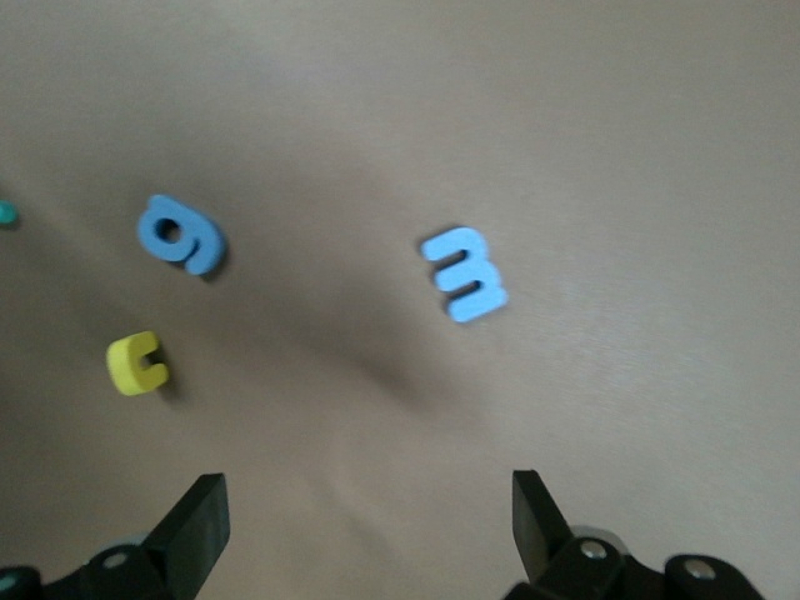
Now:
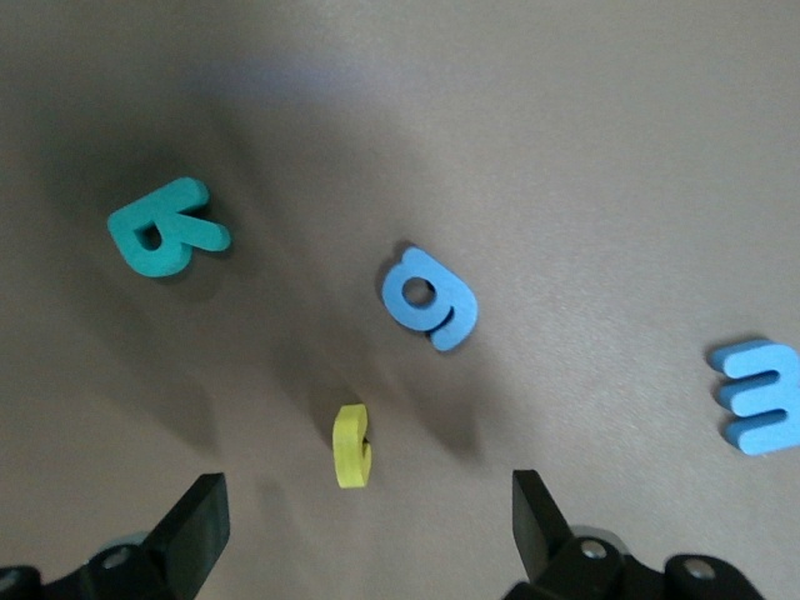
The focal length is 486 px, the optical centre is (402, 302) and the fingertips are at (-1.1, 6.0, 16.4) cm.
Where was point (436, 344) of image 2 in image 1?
[190, 269]
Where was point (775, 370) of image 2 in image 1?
[465, 249]
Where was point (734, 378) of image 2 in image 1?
[434, 260]
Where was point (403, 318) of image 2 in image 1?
[159, 253]
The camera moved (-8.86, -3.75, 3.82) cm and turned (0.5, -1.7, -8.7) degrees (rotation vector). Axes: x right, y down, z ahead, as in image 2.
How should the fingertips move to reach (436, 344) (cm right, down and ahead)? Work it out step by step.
In image 1: (190, 269)
Lens distortion: small
Without the rotation = (190, 269) rotated by (-0.5, 1.7, 8.7) degrees = (214, 243)
Parallax in x = 214 - 436 = -222 px
Pixels from centre = 214 - 402 = -188 px
Depth = (focal length * move right - pixels from centre * move ahead) / parallax = (486 * (-8.86) - (-188) * 3.82) / (-222) = (-4305.96 - (-718.16)) / (-222) = -3587.8 / (-222) = 16.2 cm
Right of the camera = (x - centre x) * depth / focal length = (436 - 402) * 16.2 / 486 = 1.1 cm
Down from the camera = (y - centre y) * depth / focal length = (344 - 302) * 16.2 / 486 = 1.4 cm
Offset = (right, down, depth) - fingertips = (1.1, 1.4, 16.2) - (-1.1, 6.0, 16.4) = (2.2, -4.6, -0.2) cm
Between the fingers? no
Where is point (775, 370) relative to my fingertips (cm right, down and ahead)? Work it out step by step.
In image 1: (465, 249)
Lens distortion: small
Without the rotation = (465, 249) rotated by (-0.5, 1.7, 8.7) degrees = (487, 264)
Parallax in x = 487 - 775 = -288 px
Pixels from centre = 487 - 402 = 85 px
Depth = (focal length * move right - pixels from centre * move ahead) / parallax = (486 * (-8.86) - 85 * 3.82) / (-288) = (-4305.96 - 324.7) / (-288) = -4630.66 / (-288) = 16.1 cm
Right of the camera ≈ 12.5 cm
Down from the camera ≈ 2.3 cm
Offset = (right, down, depth) - fingertips = (12.5, 2.3, 16.1) - (-1.1, 6.0, 16.4) = (13.6, -3.7, -0.3) cm
Between the fingers? no
